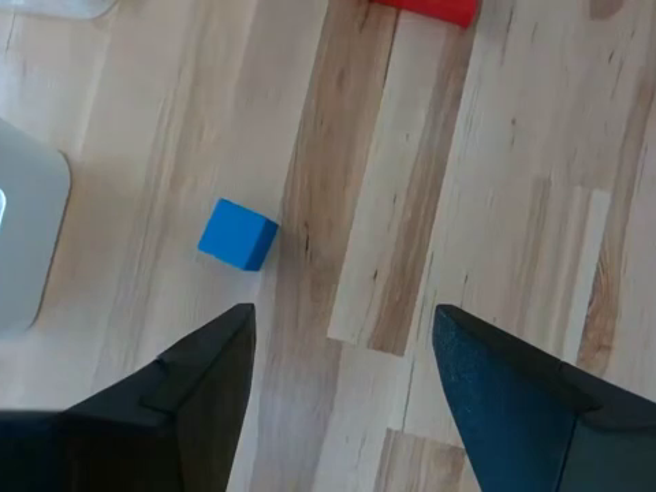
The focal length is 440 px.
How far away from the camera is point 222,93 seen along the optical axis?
27.0 centimetres

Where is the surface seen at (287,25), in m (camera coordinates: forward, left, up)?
(0.270, 0.025, 0.135)

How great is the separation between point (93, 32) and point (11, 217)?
13.6cm

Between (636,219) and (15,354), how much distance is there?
374mm

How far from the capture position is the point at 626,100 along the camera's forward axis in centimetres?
24.7

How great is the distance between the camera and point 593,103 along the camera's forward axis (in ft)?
0.816

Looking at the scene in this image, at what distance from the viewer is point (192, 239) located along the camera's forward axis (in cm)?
26.5

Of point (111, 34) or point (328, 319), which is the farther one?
point (111, 34)

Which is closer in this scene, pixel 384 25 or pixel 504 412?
pixel 504 412

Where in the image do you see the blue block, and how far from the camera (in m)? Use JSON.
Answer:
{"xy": [237, 234], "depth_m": 0.232}

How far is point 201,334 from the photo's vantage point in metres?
0.085

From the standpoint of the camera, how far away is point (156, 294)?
0.869ft

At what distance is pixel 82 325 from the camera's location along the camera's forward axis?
0.268 metres

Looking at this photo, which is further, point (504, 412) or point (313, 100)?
point (313, 100)

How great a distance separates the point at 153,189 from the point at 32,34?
0.459 feet

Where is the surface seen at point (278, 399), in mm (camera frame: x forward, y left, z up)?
(253, 29, -89)

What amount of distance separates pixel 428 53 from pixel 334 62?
0.055 meters

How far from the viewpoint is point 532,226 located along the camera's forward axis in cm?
24.7
